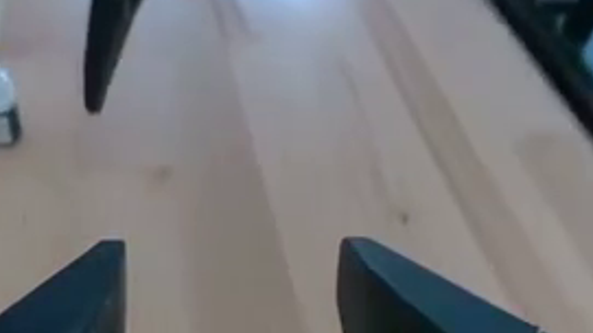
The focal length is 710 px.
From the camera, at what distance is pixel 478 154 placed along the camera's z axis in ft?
1.332

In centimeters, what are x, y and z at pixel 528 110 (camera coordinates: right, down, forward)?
(12.8, -3.2, 43.9)

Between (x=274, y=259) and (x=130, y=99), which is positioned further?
(x=130, y=99)

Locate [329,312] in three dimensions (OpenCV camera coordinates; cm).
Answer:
(1.3, 6.4, 32.1)

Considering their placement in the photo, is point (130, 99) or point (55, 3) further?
point (55, 3)

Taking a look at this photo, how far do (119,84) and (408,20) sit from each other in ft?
0.648

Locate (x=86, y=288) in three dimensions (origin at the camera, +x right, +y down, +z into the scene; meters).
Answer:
(-0.025, 0.015, 0.083)

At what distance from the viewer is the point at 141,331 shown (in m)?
0.298

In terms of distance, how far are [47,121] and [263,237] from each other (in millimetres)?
136

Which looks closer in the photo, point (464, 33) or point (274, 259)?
point (274, 259)

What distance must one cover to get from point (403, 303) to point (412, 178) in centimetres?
30.6

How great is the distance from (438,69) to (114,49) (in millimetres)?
265

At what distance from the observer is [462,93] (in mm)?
440

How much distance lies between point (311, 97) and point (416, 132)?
0.061 metres

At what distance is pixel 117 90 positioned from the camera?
15.63 inches

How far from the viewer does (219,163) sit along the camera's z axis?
1.220 feet

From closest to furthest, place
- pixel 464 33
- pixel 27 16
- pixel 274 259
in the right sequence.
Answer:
pixel 274 259 → pixel 27 16 → pixel 464 33

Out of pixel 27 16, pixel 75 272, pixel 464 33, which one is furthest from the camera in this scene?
pixel 464 33

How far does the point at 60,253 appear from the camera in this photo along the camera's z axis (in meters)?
0.317

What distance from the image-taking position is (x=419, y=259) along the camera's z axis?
351 millimetres

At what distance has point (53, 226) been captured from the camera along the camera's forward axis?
1.069 feet

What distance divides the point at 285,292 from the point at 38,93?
7.17 inches

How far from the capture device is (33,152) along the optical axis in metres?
0.355
